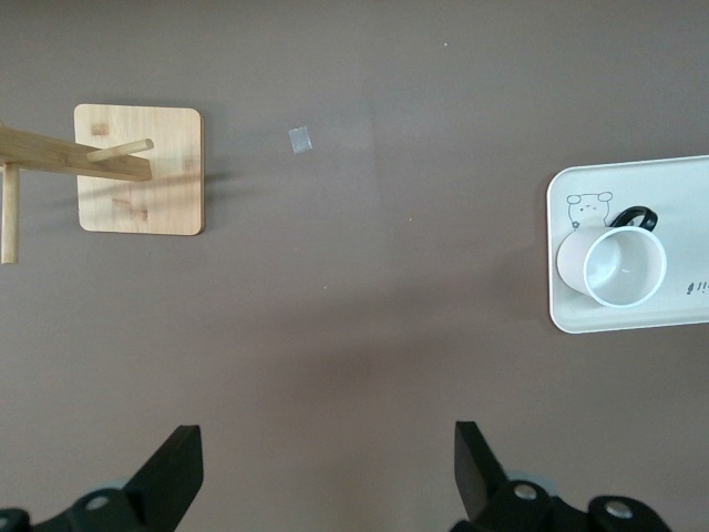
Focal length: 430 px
Question: Where in the image do you see the cup, and how far from the camera (in cm)?
Answer: (620, 267), 57 cm

Question: Need depth of point (571, 113) from the camera. No need to be exact.
Answer: 54 cm

